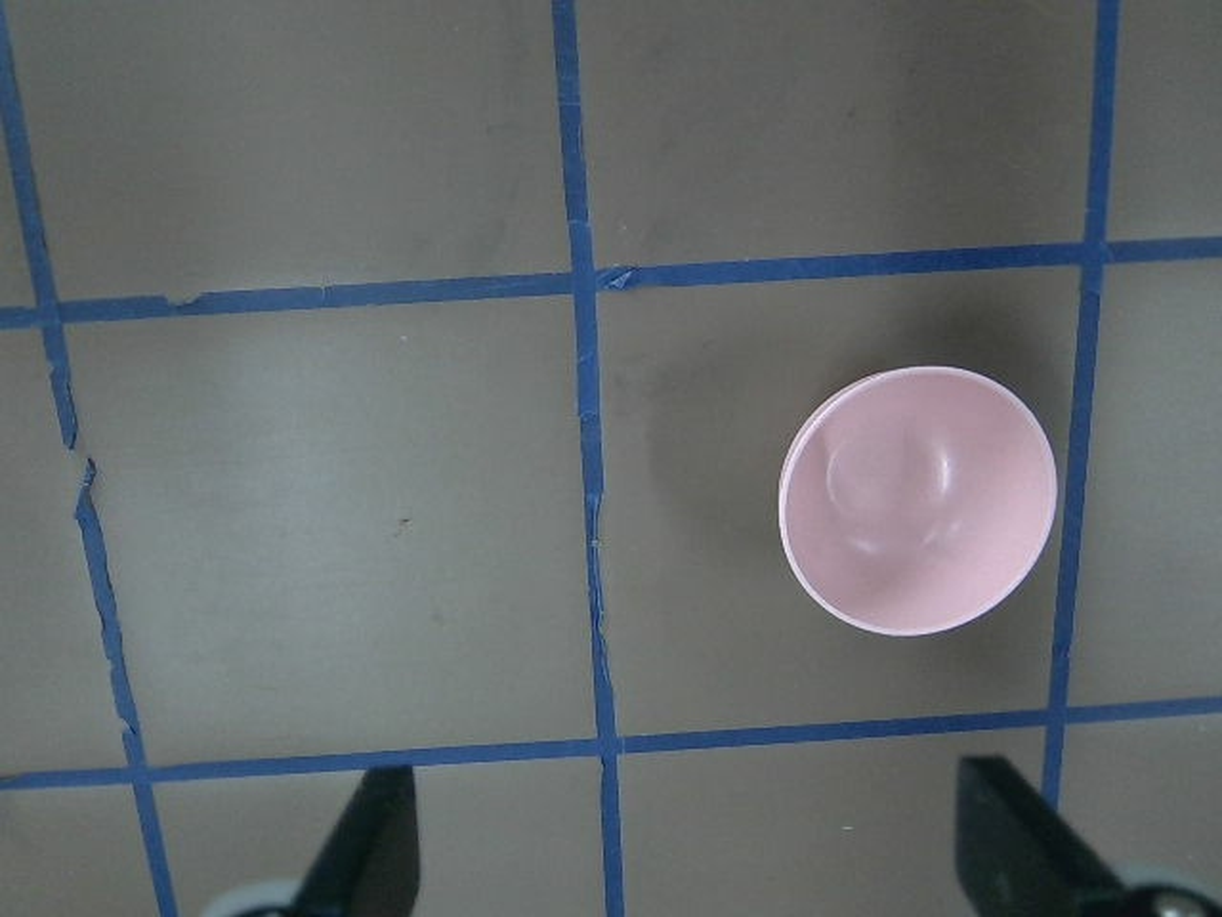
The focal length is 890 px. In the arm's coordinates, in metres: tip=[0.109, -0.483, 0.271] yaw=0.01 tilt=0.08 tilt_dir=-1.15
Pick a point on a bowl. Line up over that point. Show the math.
Bowl: pixel (919, 478)
Spot straight below the gripper: (626, 484)
Gap right in the picture: about 0.141 m
Gap up in the picture: about 0.000 m
Picture right, in the arm's axes = (cos(yaw), sin(yaw)) = (cos(0.01), sin(0.01)) = (1.000, 0.010)
Picture up, in the arm's axes = (-sin(yaw), cos(yaw)) = (-0.010, 1.000)
Move = gap right * picture right + gap up * picture up = 0.141 * (1.000, 0.010) + 0.000 * (-0.010, 1.000) = (0.141, 0.001) m
New position = tip + move = (0.109, -0.483) + (0.141, 0.001) = (0.250, -0.482) m
Distance to move = sqrt(0.141^2 + 0.001^2) = 0.141 m
Lined up before the move (within 0.02 m)? 0.141 >= 0.02, so no
